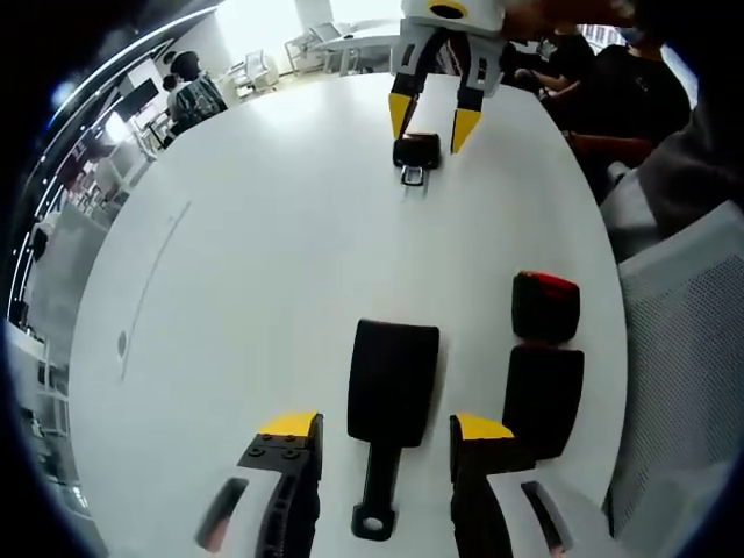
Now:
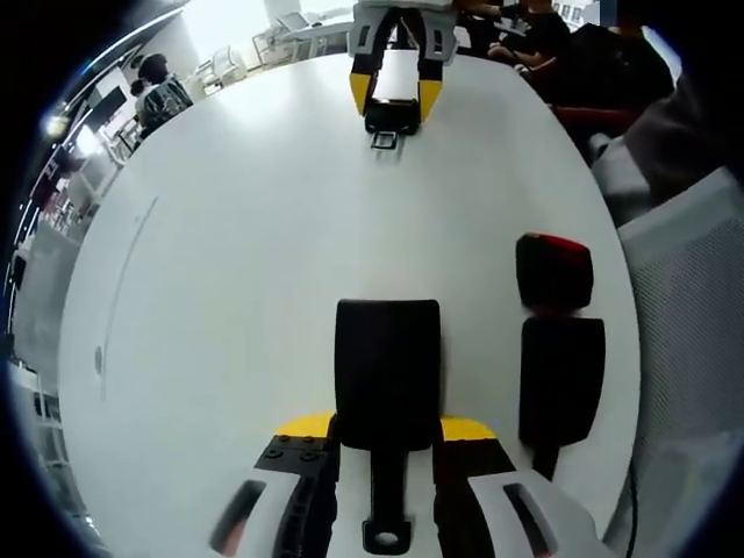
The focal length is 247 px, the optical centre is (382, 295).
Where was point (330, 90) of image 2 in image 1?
[365, 106]
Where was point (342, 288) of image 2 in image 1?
[357, 307]
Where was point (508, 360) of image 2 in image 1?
[495, 381]
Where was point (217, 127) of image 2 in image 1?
[251, 133]
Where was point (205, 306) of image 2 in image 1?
[233, 305]
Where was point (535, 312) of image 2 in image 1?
[523, 340]
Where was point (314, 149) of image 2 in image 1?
[343, 171]
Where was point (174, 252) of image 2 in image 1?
[205, 251]
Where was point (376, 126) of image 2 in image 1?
[403, 160]
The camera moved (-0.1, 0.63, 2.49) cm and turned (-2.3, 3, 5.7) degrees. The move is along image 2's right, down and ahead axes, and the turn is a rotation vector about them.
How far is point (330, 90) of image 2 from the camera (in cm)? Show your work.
In image 1: (365, 106)
Lens distortion: too large to triangulate
Estimated depth ≈ 24.4 cm
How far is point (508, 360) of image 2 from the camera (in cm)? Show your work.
In image 1: (495, 381)
Lens distortion: too large to triangulate
Estimated depth ≈ 13.2 cm
